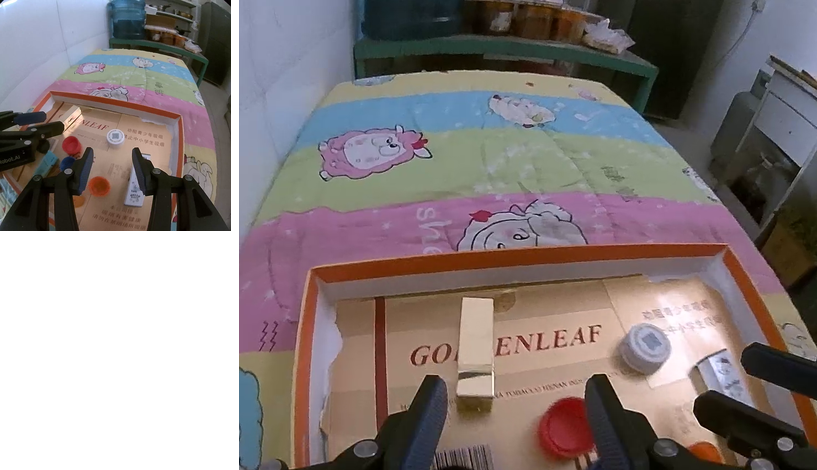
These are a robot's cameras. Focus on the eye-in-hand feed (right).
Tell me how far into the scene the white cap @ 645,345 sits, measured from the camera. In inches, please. 7 inches
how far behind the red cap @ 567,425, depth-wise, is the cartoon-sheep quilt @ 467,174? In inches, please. 6 inches
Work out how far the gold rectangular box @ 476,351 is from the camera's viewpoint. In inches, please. 6 inches
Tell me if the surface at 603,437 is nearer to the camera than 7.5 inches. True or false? true
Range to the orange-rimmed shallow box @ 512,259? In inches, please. 8 inches
